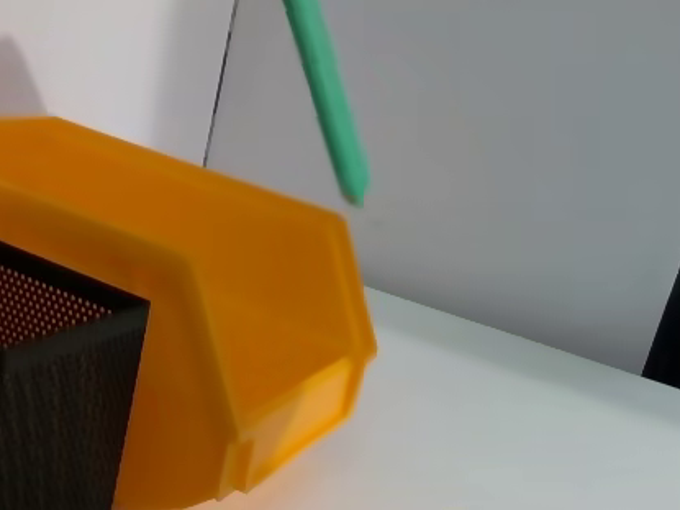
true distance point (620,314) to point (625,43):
0.208 meters.
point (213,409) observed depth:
0.373 meters.
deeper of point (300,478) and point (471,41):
Point (471,41).
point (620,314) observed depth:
0.792 meters.
